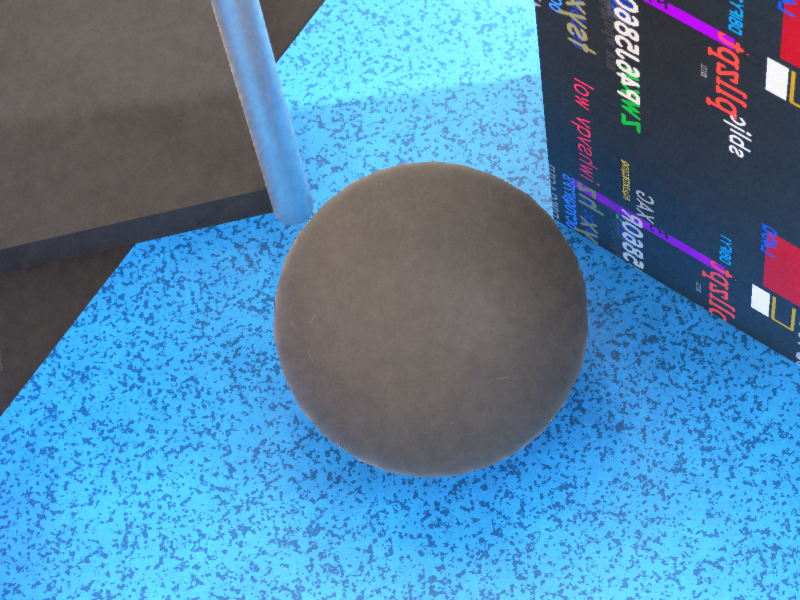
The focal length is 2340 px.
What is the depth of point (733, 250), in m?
0.493
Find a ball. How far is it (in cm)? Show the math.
Position in the image: (431, 319)
Opposite edges: (420, 162), (440, 476)
Span in pixels = √((440 - 420)² + (476 - 162)²) = 315 px
Actual span ≈ 6.5 cm
Depth = focal length · actual span / span in pixels = 2340 · 6.5 / 315 = 48.3 cm
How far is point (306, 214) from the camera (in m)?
0.546
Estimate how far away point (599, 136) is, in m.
0.492
